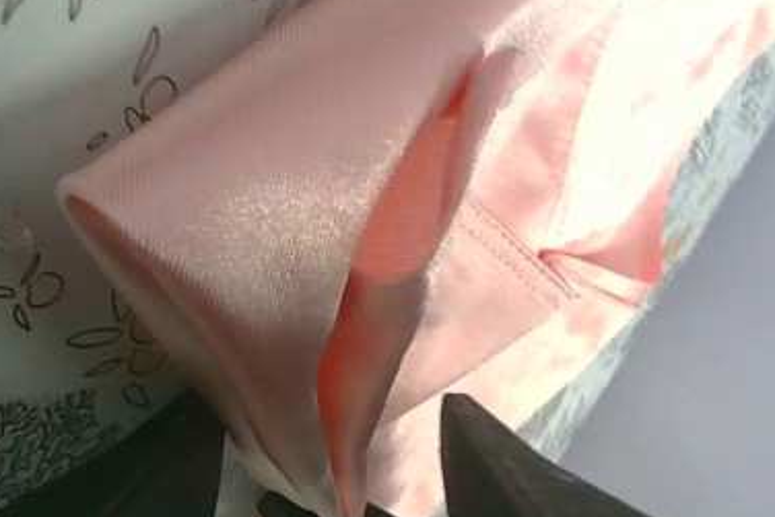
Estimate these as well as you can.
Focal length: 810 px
What's the lateral misalignment of the pale salmon cloth seen at (402, 207) relative to the jaws, in centimetres? Number only. Positive means right. -> 1.1
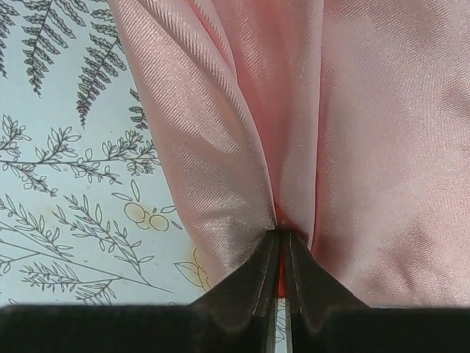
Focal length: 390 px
What's the lateral misalignment of the shiny cloth seen at (394, 102) relative to the jaws, in centimetres? Number only. Positive means right. -> 3.4
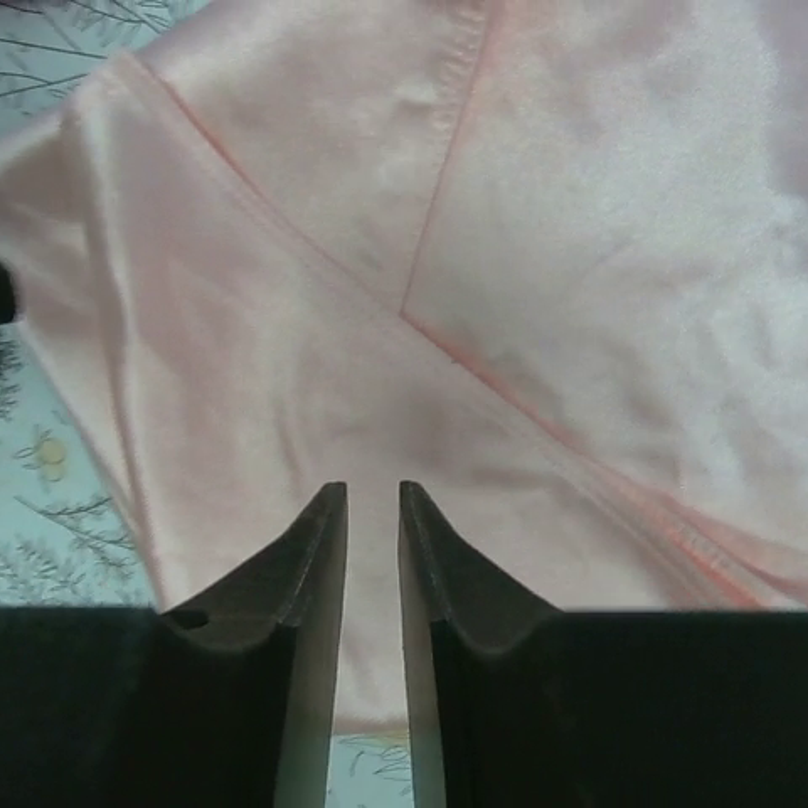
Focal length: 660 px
What's the lateral misalignment of the shiny cloth seen at (563, 265) relative to the jaws, in centimetres? Number only. Use signs: + is right. -> 5.6
